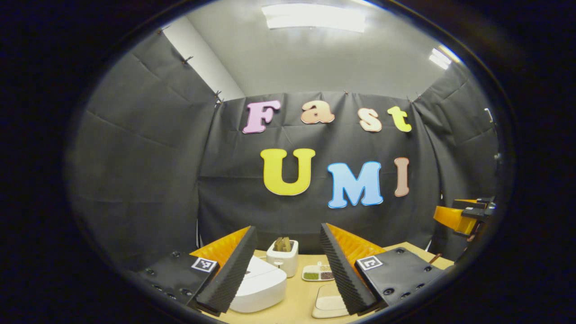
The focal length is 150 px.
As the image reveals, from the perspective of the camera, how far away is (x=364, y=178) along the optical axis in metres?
0.826

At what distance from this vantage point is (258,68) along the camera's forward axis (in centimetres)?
209.2

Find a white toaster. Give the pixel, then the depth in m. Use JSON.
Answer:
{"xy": [282, 257], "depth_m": 0.469}

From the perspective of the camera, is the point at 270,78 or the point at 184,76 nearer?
the point at 184,76

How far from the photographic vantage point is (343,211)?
2.616 ft

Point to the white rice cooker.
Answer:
(258,288)

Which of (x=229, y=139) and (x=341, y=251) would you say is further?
(x=229, y=139)

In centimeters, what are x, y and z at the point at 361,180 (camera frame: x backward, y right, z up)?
(-82.7, 46.4, -11.9)

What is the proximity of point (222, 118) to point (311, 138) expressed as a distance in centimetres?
80.5

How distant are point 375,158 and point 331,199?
443 millimetres

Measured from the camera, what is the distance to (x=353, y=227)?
2.495 ft

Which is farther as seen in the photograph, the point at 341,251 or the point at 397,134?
the point at 397,134

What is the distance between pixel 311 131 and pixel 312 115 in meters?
0.159

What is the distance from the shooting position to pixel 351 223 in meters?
0.770

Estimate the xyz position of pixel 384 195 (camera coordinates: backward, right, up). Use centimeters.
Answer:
(-77.7, 63.0, -24.2)

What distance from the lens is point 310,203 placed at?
33.05 inches

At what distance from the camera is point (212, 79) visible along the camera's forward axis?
1725mm

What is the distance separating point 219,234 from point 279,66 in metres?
2.850

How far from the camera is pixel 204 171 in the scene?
0.975 metres
